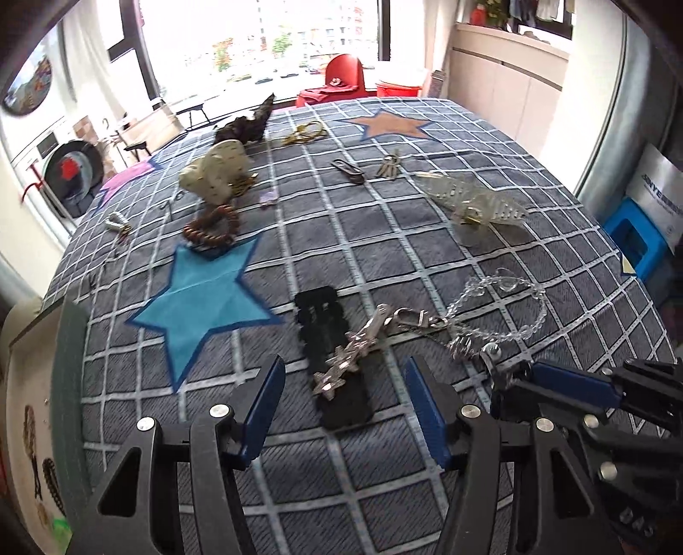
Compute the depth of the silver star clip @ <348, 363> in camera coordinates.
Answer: 13.2 cm
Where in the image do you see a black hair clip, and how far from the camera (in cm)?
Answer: <331, 342>, 14.3 cm
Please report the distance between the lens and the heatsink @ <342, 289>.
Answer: Can't see any heatsink
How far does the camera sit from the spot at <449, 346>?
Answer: 14.4 cm
